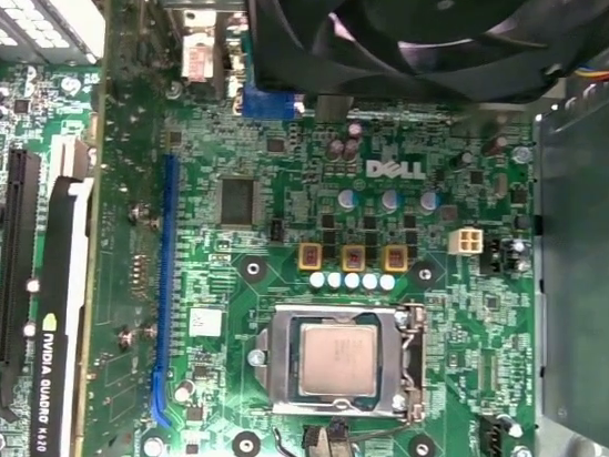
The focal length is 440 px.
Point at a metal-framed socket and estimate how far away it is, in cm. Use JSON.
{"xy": [408, 361], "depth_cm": 18.8}
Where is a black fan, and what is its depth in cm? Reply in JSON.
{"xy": [442, 39], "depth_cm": 11.3}
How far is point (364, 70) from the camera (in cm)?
14.1
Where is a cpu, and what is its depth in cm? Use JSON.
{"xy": [338, 361], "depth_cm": 18.4}
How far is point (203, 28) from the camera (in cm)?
16.9
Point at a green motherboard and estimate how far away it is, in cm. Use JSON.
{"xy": [276, 189], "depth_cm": 19.4}
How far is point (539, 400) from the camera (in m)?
0.199
